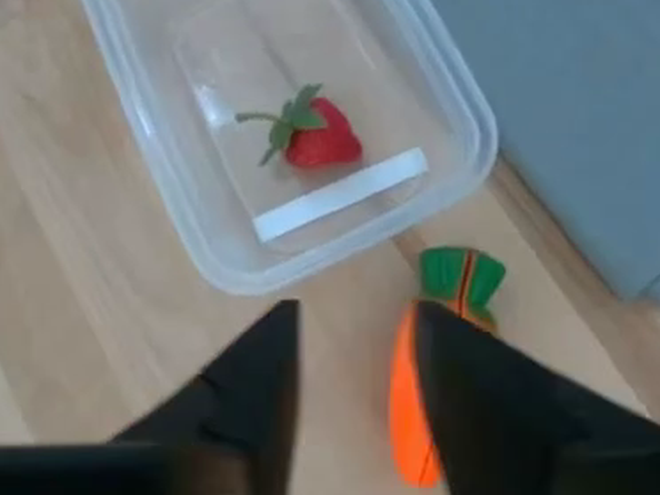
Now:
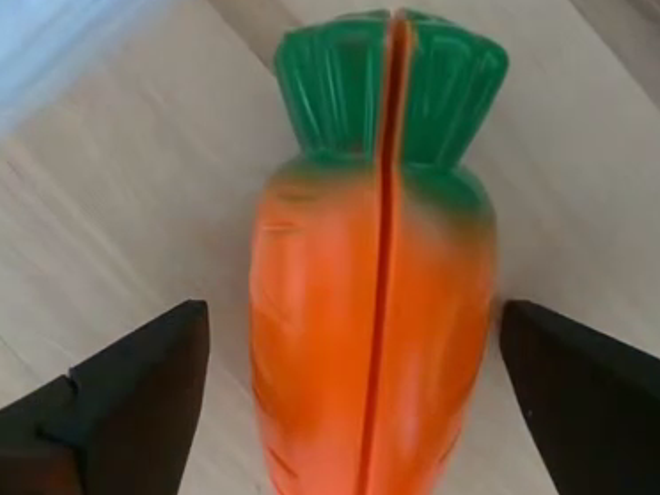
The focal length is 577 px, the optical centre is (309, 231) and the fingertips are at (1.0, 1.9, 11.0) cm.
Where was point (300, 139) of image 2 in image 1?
[429, 293]
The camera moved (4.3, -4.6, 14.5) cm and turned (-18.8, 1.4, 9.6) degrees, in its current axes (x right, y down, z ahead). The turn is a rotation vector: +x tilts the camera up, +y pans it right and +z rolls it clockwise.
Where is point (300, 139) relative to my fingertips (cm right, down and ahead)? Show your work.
Same point in image 1: (429, 293)
Lens distortion: small
Corrected for the turn = (429, 293) rotated by (18.8, -1.4, -9.6) degrees = (410, 82)
Shift in x = 410 - 300 = 110 px
Pixels from centre = 410 - 309 = 101 px
Depth = (focal length * move right - pixels from centre * move ahead) / shift = (577 * 4.3 - 101 * 14.5) / 110 = (2481.1 - 1464.5) / 110 = 1016.6 / 110 = 9.2 cm
Right of the camera = (x - centre x) * depth / focal length = (300 - 309) * 9.2 / 577 = -0.1 cm
Down from the camera = (y - centre y) * depth / focal length = (139 - 231) * 9.2 / 577 = -1.5 cm
From the fingertips = (right, down, depth) - fingertips = (-0.1, -1.5, 9.2) - (1.0, 1.9, 11.0) = (-1.1, -3.4, -1.8) cm
Between the fingers? no
